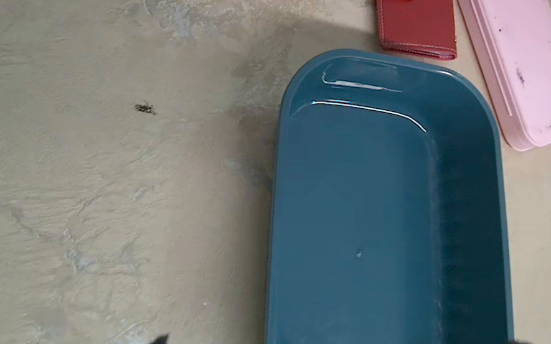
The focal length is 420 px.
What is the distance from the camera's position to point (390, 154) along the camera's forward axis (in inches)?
12.88

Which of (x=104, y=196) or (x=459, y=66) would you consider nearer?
(x=104, y=196)

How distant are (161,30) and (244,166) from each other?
0.347 ft

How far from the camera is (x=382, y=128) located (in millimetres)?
328

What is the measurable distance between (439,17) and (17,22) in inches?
12.07

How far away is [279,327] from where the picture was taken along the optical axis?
0.292 m

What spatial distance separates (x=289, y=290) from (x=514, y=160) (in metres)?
0.234

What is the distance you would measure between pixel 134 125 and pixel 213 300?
0.118 m

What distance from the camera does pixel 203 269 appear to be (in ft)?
0.952

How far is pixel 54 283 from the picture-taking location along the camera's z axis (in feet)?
0.898

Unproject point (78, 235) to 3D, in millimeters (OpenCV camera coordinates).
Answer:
(-113, 33, 279)

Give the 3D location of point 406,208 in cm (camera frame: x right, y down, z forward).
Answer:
(10.5, 2.7, 32.4)

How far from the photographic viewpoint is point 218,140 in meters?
0.302

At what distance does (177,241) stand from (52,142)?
0.306 feet

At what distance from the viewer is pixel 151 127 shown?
295mm

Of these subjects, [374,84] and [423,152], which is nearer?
[374,84]

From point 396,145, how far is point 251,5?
0.506 ft

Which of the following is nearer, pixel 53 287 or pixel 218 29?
pixel 53 287

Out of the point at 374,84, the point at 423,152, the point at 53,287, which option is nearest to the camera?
the point at 53,287

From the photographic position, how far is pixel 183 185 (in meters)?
0.294

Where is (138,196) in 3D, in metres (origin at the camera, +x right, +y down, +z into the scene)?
(-0.083, 0.013, 0.288)

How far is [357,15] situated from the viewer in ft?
1.114

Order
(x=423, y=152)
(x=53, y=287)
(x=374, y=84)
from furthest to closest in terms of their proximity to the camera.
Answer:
1. (x=423, y=152)
2. (x=374, y=84)
3. (x=53, y=287)
